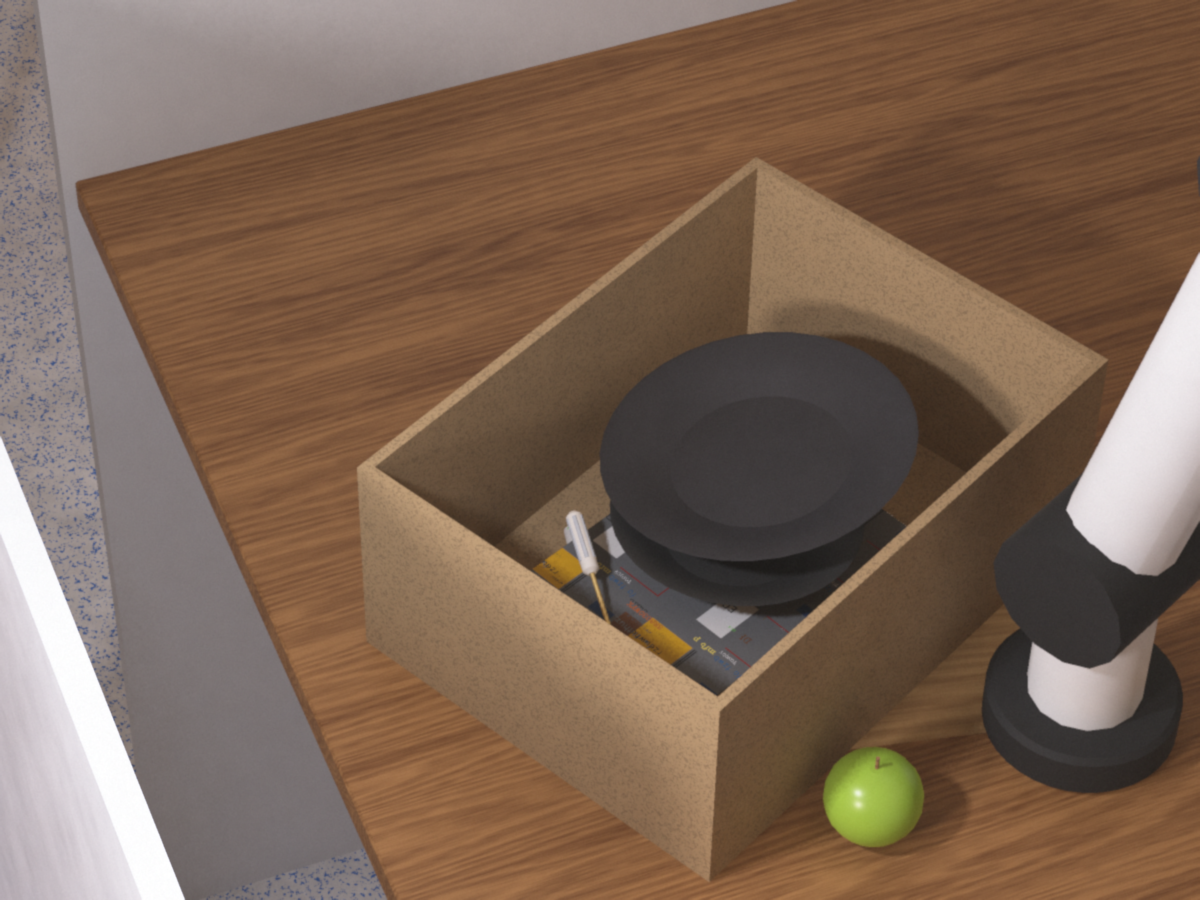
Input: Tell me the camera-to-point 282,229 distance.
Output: approximately 2.60 metres
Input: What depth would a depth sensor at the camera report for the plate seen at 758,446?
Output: approximately 2.30 metres
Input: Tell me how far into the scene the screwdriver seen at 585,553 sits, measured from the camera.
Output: approximately 2.25 metres
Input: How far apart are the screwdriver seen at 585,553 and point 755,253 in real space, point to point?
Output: approximately 0.31 metres
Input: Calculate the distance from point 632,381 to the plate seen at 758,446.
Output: approximately 0.14 metres
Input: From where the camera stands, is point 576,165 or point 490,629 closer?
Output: point 490,629
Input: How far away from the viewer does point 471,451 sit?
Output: approximately 2.28 metres
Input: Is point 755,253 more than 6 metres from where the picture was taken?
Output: no
